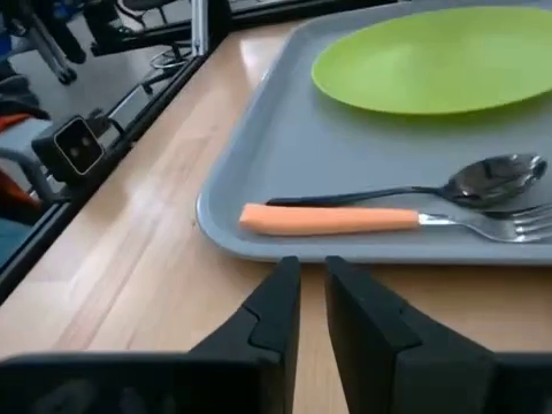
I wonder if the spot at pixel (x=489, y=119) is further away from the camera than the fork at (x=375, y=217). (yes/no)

yes

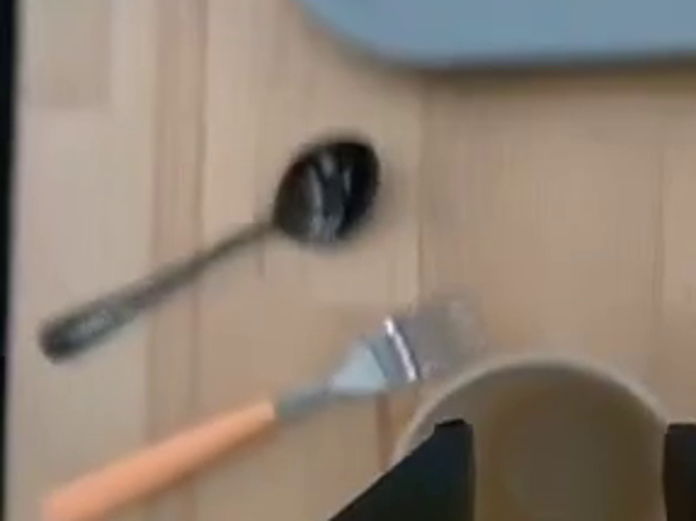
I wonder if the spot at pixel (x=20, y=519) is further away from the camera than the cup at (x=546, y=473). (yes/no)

yes

